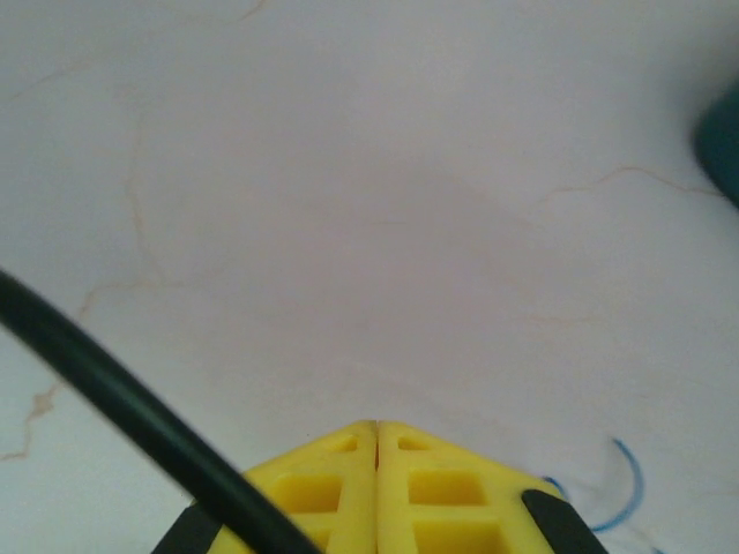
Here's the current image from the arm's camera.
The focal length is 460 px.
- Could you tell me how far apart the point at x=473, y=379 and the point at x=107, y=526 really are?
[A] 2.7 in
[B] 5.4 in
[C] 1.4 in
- [B] 5.4 in
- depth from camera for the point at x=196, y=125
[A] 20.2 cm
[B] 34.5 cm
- [A] 20.2 cm
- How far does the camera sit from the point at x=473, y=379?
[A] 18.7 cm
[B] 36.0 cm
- [A] 18.7 cm
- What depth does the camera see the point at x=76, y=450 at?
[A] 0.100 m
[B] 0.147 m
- [B] 0.147 m
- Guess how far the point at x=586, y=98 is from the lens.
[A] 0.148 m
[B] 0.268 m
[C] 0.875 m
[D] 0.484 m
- [B] 0.268 m
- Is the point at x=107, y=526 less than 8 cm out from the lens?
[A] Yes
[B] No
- [B] No
